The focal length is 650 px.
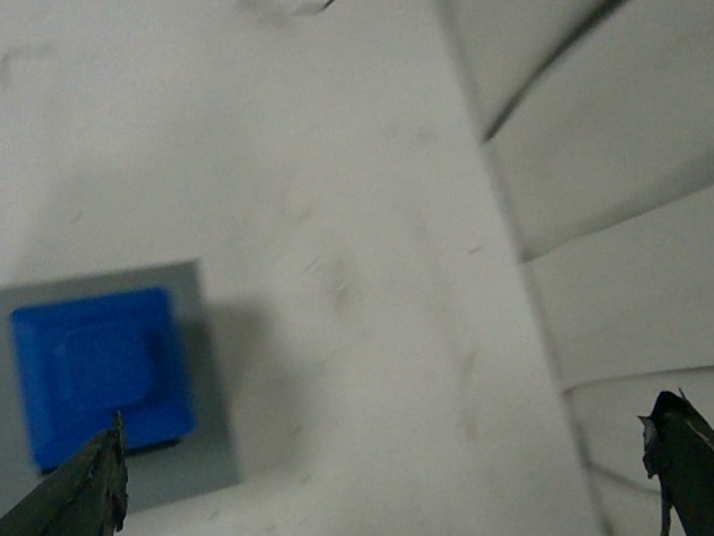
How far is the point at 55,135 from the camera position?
1.077 feet

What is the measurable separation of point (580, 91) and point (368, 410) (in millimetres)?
196

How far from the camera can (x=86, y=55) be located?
348 mm

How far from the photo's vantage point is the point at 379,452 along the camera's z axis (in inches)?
13.80

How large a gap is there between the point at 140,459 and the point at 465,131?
30.2cm

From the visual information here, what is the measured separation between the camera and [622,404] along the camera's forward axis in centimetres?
34.1

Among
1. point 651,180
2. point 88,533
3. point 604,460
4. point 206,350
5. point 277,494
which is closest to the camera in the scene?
point 88,533

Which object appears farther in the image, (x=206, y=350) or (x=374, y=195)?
(x=374, y=195)

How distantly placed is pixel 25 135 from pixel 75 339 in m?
0.206

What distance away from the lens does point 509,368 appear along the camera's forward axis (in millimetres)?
398

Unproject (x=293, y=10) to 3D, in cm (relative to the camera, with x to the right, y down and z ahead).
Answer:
(-4.0, -16.3, 41.0)

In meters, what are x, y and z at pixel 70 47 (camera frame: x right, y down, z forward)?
(-0.157, -0.121, 0.345)

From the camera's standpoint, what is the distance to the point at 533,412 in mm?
396

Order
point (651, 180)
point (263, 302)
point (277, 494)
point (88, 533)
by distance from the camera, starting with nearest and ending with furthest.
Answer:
1. point (88, 533)
2. point (651, 180)
3. point (277, 494)
4. point (263, 302)

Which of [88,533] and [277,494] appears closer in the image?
[88,533]

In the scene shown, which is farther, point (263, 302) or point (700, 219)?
point (263, 302)

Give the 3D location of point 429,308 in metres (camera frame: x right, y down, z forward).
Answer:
(0.043, 0.024, 0.387)

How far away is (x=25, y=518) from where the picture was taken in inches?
2.93

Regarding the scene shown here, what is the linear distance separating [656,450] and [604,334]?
242mm

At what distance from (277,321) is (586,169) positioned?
17.7cm

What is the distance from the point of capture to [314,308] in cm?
35.8

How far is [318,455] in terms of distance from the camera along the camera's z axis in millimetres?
336

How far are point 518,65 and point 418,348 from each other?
17.0cm
